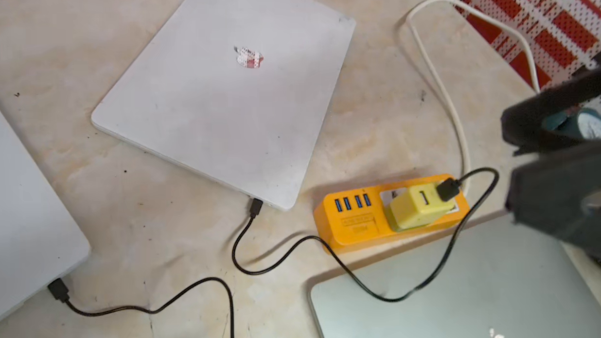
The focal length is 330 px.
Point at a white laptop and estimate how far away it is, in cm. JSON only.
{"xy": [221, 98], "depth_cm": 35.5}
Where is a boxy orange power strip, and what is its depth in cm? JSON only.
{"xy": [354, 218], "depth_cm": 30.7}
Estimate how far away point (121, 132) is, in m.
0.314
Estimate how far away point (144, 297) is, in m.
0.267
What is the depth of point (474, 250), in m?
0.339
